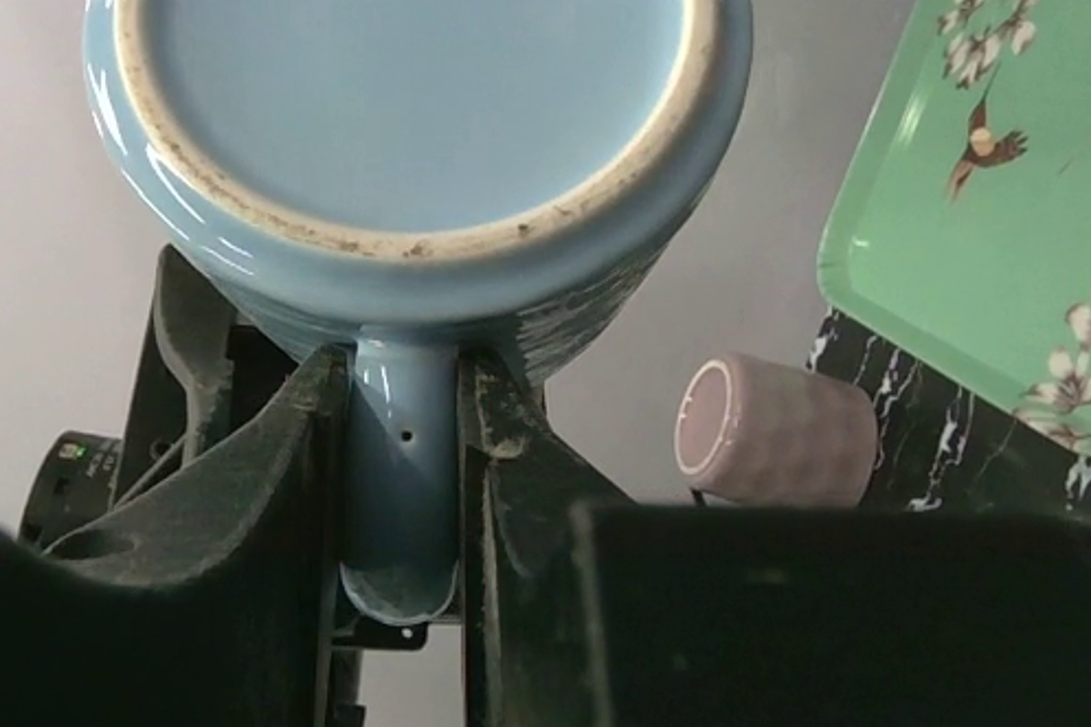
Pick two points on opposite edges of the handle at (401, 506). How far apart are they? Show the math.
Physical size ~ 3.8 cm
Endpoints: (397, 625), (408, 346)
Apparent size = sqrt((408 - 397)**2 + (625 - 346)**2) = 279 px
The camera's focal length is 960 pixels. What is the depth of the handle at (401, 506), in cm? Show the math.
Distance = focal length * physical size / apparent size = 960 * 3.8 / 279 = 13.1 cm
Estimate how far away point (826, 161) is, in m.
0.65
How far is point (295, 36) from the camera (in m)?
0.13
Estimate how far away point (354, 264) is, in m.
0.12
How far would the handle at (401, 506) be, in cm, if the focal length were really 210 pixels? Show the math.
Distance = focal length * physical size / apparent size = 210 * 3.8 / 279 = 2.9 cm
